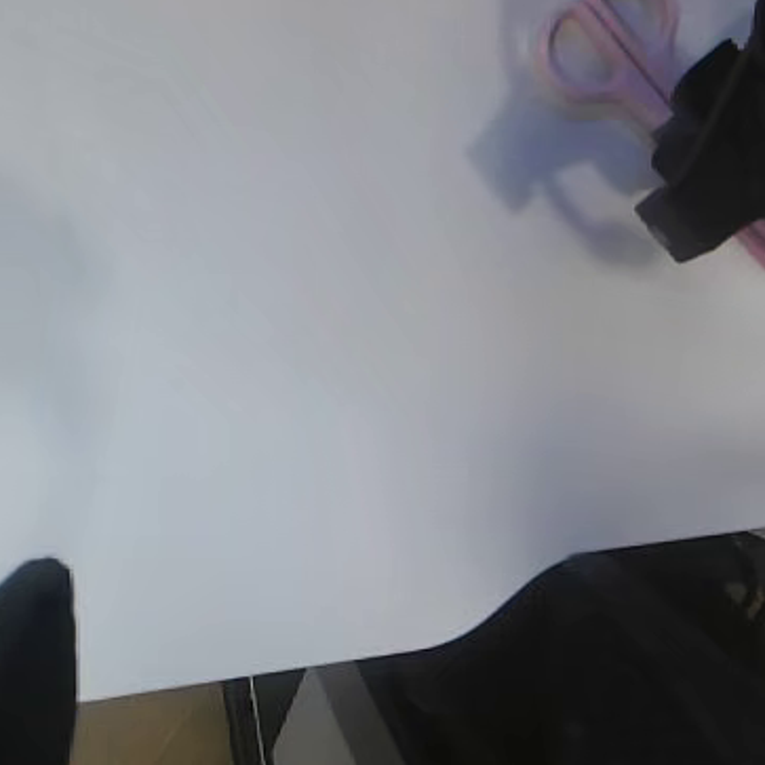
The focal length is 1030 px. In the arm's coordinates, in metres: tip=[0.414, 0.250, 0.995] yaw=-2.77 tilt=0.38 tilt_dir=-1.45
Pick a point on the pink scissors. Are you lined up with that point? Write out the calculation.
Pink scissors: at (633, 79)
Going straight down, the gripper lands at: (235, 452)
Gap right in the image ~ 0.136 m
Gap up in the image ~ 0.129 m
Image right, in the arm's axes = (cos(yaw), sin(yaw)) = (cos(-2.77), sin(-2.77)) = (-0.932, -0.363)
Image up, in the arm's axes = (-sin(yaw), cos(yaw)) = (0.363, -0.932)
Move = gap right * image right + gap up * image up = 0.136 * (-0.932, -0.363) + 0.129 * (0.363, -0.932) = (-0.080, -0.170) m
New position = tip + move = (0.414, 0.250) + (-0.080, -0.170) = (0.334, 0.080) m
Length of the move = sqrt((-0.080)**2 + (-0.170)**2) = 0.188 m
Lined up (within 0.02 m)? 0.188 >= 0.02, so no
